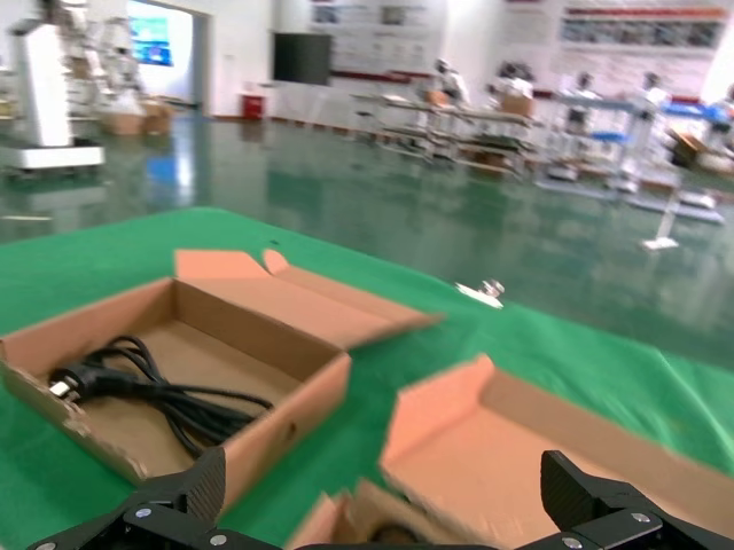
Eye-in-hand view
depth of point (403, 221)
(a) 752 cm
(b) 364 cm
(c) 176 cm
Answer:
(b) 364 cm
Guess how far point (389, 509) is from the lens.
(a) 19 cm
(b) 28 cm
(c) 13 cm
(d) 9 cm
Answer:
(b) 28 cm
Point (507, 320) and point (361, 197): which one is nearer to the camera?
(a) point (507, 320)
(b) point (361, 197)
Answer:
(a) point (507, 320)
